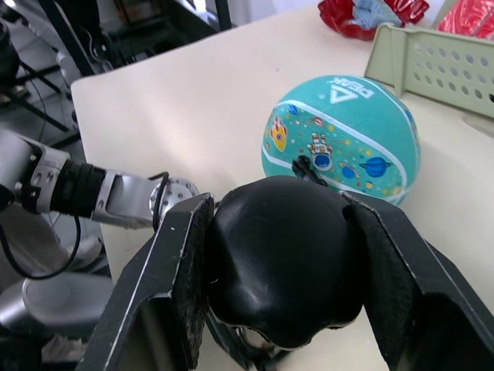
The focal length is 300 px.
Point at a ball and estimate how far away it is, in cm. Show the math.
Location: (347, 140)
Edges: (269, 116), (420, 150)
Apparent size = sqrt((420 - 269)^2 + (150 - 116)^2) = 155 px
True size ≈ 15.3 cm
Distance from the camera = focal length * true size / apparent size = 300 * 15.3 / 155 = 29.6 cm
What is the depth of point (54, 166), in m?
0.29
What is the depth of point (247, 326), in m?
0.07
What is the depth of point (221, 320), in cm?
7.6
